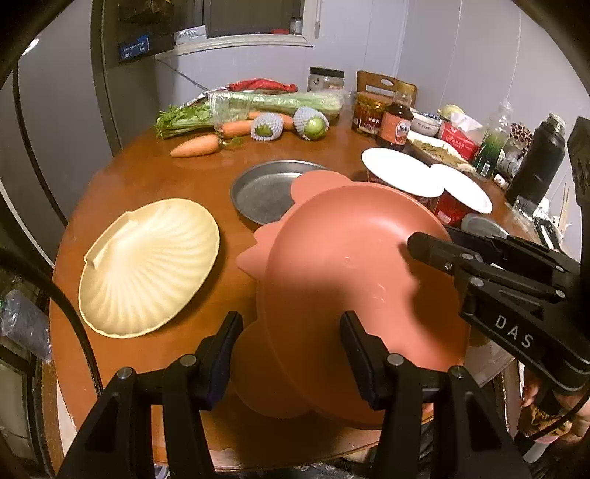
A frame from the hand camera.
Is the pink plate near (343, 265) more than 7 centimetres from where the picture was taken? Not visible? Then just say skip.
Yes.
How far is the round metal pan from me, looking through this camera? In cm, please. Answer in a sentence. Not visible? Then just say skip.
The estimated depth of the round metal pan from the camera is 26.4 centimetres.
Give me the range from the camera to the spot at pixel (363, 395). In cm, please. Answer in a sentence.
The distance between the camera and the spot at pixel (363, 395) comes out to 7.1 centimetres.
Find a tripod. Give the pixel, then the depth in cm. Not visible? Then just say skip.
skip
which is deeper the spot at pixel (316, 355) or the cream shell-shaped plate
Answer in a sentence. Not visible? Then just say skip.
Seen from the camera, of the spot at pixel (316, 355) and the cream shell-shaped plate the further one is the cream shell-shaped plate.
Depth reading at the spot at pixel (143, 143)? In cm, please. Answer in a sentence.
The spot at pixel (143, 143) has a depth from the camera of 38.6 centimetres.
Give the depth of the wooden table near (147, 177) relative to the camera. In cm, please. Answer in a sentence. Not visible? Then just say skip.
The scene depth at the wooden table near (147, 177) is 29.1 centimetres.
